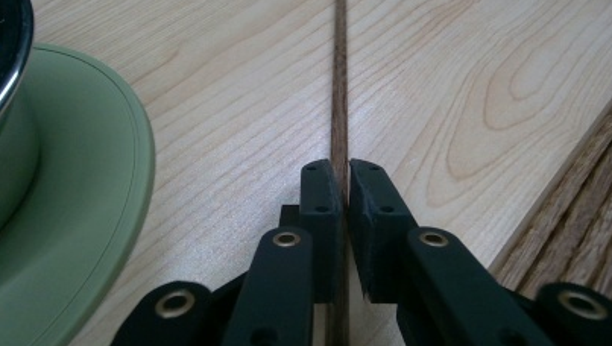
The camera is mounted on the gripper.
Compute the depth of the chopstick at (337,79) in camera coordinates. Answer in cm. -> 14
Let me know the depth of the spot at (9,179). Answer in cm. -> 10
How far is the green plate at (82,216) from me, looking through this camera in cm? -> 11
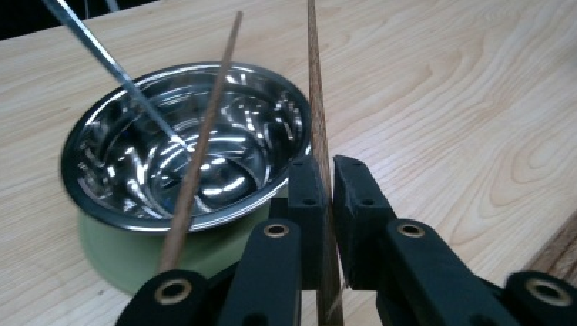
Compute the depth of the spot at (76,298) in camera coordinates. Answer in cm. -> 16
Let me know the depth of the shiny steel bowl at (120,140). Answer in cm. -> 19
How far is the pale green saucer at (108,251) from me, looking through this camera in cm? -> 18
